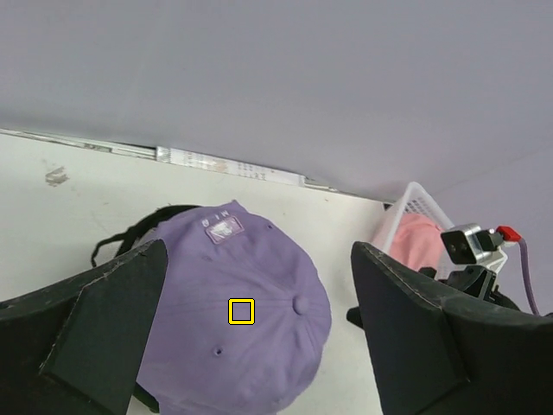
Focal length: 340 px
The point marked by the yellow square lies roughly 10.1 cm from the fingertips.
